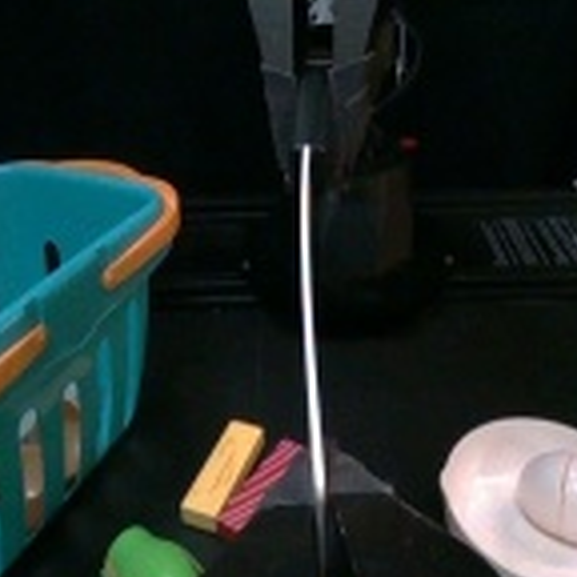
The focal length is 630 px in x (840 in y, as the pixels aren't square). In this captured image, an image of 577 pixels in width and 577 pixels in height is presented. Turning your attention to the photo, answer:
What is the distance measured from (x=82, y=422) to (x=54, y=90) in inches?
17.37

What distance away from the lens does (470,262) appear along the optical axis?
0.61 m

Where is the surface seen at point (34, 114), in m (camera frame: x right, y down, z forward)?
(-0.290, -0.148, 0.741)

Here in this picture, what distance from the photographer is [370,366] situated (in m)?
0.49

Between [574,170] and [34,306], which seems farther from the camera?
[574,170]

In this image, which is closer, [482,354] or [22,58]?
[482,354]

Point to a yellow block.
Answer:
(218,474)

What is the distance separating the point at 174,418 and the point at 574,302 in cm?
35.8

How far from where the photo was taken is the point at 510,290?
565 millimetres

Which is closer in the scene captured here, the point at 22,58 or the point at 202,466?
the point at 202,466

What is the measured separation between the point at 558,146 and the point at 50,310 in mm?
589

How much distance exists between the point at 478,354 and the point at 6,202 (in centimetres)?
37.6

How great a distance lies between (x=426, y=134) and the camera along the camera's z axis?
2.339 ft

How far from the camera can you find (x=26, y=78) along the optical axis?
0.73 m

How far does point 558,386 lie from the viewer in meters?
0.46

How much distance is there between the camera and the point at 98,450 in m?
0.40

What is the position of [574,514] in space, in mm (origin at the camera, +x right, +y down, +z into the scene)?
(154, 91, 326)

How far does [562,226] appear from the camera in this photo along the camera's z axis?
67.2 cm
